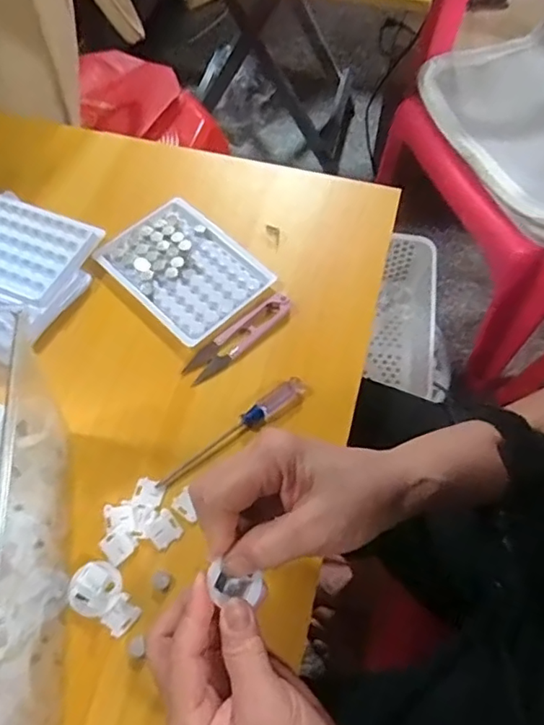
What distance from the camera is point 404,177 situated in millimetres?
1187

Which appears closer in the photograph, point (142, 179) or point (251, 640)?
point (251, 640)

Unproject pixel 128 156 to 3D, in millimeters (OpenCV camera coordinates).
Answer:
(-138, -199, 551)

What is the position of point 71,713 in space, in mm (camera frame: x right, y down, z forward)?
(-116, 204, 333)

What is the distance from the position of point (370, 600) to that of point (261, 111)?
109.7 centimetres

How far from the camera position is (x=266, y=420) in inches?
16.67

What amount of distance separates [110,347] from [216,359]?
85 mm

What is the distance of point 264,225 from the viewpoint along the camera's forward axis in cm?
50.5

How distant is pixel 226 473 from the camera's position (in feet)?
0.997

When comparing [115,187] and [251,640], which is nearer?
[251,640]

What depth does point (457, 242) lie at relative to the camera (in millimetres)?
1207

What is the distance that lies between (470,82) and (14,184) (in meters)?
0.746

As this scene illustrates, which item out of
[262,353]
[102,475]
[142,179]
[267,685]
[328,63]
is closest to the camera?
[267,685]

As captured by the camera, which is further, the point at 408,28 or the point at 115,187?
the point at 408,28

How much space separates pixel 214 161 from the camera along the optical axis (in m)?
0.552

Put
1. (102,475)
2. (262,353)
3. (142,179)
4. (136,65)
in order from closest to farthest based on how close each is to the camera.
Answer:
1. (102,475)
2. (262,353)
3. (142,179)
4. (136,65)

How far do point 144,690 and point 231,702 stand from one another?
0.076 m

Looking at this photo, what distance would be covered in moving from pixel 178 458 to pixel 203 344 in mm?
92

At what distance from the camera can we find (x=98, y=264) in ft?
1.570

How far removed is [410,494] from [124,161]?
16.46 inches

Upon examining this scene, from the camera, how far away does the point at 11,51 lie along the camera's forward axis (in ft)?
1.777

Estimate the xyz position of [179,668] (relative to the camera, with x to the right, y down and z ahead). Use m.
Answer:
(-0.047, 0.157, 0.293)

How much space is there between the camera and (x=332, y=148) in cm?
126.6
